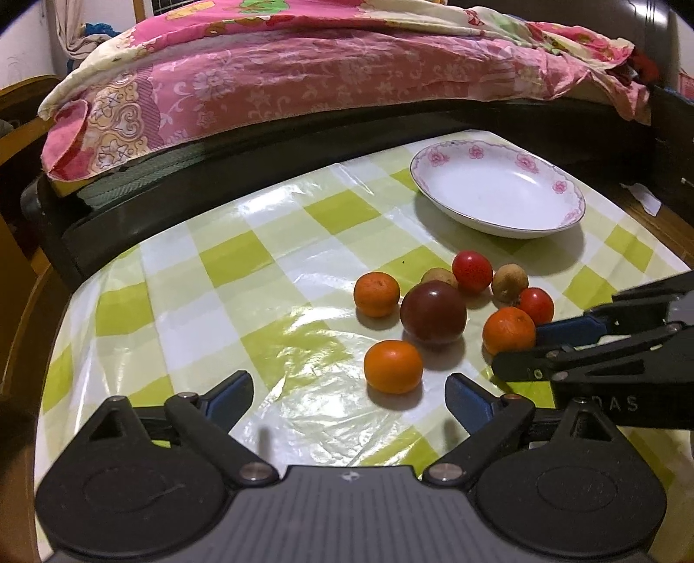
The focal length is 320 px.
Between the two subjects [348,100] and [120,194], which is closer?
[120,194]

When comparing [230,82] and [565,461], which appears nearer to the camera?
[565,461]

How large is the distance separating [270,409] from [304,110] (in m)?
0.310

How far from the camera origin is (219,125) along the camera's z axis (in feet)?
0.934

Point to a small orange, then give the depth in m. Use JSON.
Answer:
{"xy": [393, 366], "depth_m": 0.168}

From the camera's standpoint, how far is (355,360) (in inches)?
7.76

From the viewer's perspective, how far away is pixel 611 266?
0.765ft

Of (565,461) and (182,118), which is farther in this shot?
(182,118)

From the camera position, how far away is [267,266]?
260 millimetres

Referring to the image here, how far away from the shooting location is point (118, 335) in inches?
8.17

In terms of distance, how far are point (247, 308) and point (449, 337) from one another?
14.3cm

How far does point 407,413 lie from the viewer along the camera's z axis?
0.171m

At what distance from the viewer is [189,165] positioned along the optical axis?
0.301 meters

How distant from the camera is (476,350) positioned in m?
0.196

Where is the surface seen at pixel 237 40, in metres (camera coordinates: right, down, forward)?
(-0.126, -0.296, 0.260)

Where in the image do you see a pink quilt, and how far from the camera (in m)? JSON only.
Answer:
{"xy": [304, 74], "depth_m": 0.290}

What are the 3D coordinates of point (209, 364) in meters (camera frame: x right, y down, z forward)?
(-0.092, 0.043, 0.197)

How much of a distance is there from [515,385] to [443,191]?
210mm

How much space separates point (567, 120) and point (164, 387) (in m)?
0.845
